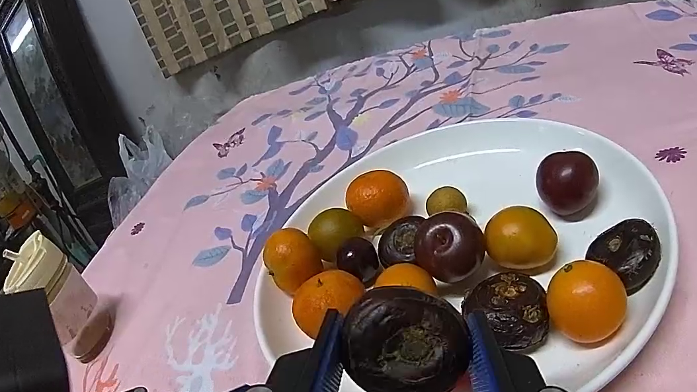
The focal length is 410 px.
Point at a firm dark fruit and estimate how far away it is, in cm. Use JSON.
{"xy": [405, 342], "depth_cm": 9.7}
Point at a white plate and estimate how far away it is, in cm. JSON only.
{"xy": [490, 160], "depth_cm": 31.3}
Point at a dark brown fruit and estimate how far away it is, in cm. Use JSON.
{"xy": [512, 300], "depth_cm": 18.6}
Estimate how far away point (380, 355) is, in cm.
9.8
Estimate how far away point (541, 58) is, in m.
0.462
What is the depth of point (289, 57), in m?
1.152
